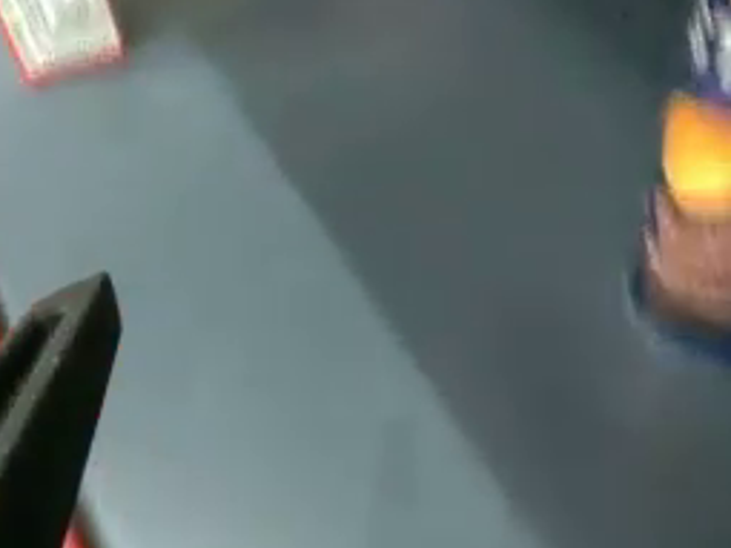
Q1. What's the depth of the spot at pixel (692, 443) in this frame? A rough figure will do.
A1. 33 cm

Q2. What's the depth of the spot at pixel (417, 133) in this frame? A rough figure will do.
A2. 42 cm

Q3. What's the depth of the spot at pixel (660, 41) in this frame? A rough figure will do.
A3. 40 cm

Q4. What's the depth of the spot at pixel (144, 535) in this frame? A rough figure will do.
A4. 32 cm

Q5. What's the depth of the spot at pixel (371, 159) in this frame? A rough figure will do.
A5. 41 cm

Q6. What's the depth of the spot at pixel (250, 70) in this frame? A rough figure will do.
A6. 45 cm

